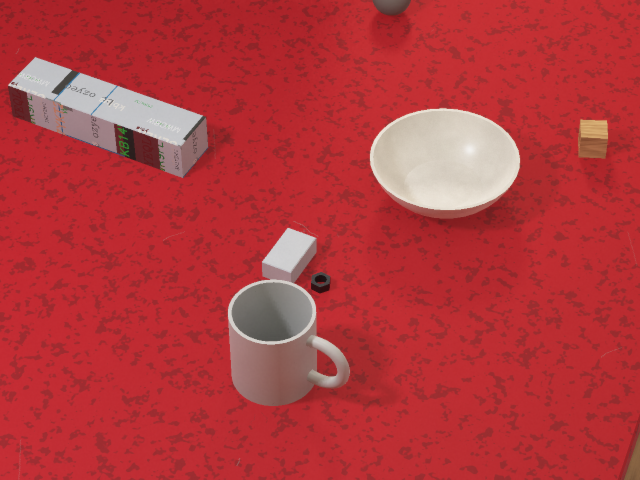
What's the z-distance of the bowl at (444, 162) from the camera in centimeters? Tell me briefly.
176 centimeters or so.
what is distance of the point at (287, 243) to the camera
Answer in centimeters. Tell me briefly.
The depth is 167 centimeters.
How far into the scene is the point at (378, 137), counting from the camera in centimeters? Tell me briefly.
About 174 centimeters from the camera.
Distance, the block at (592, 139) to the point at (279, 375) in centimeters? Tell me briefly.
Around 41 centimeters, point to point.
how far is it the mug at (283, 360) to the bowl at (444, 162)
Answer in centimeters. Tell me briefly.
That's roughly 32 centimeters.
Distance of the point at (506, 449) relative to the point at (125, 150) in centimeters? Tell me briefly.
Roughly 48 centimeters in a straight line.
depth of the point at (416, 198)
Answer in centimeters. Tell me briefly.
Close to 173 centimeters.
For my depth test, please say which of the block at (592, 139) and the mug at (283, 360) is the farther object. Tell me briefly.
The block, by depth.
